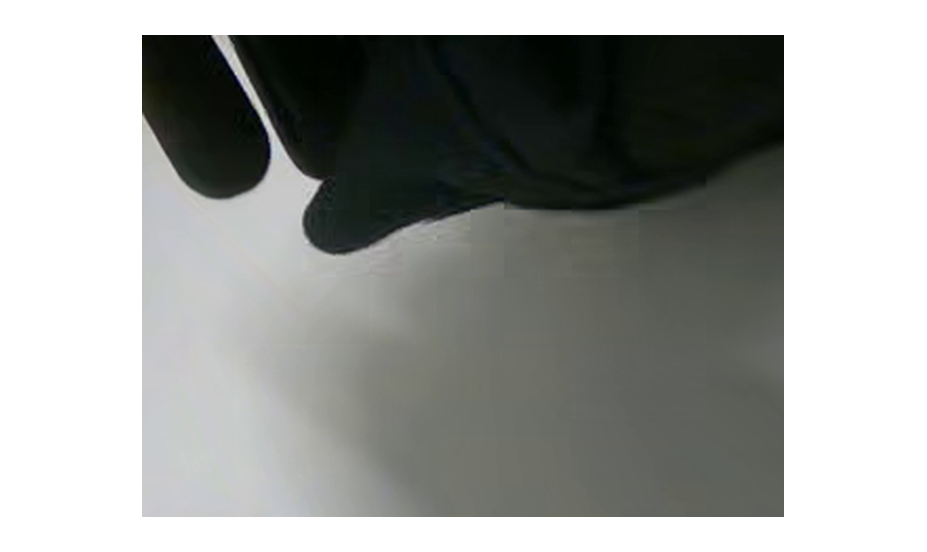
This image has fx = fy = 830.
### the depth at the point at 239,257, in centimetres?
30.2 cm

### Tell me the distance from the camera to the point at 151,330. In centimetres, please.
30.7 cm

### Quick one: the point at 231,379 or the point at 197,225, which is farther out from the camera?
The point at 197,225

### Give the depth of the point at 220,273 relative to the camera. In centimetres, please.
30.2 cm

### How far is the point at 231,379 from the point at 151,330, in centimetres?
6.6 cm

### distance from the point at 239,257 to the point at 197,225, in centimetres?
4.9 cm

